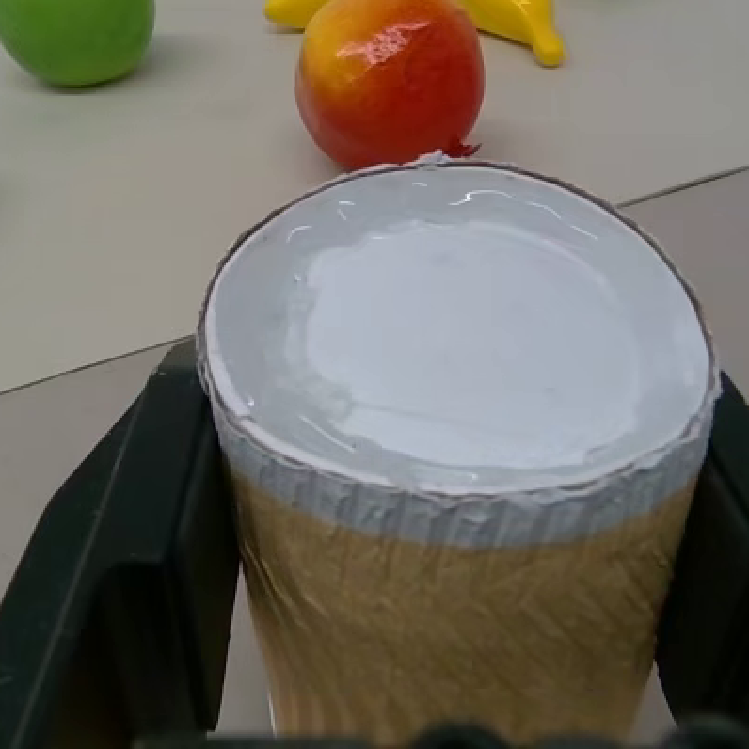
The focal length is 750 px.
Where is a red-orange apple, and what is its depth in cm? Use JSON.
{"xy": [392, 72], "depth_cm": 24.2}
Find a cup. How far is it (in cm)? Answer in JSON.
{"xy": [462, 377], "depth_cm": 6.8}
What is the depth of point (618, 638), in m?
0.069
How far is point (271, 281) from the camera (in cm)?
7.8
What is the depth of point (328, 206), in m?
0.086
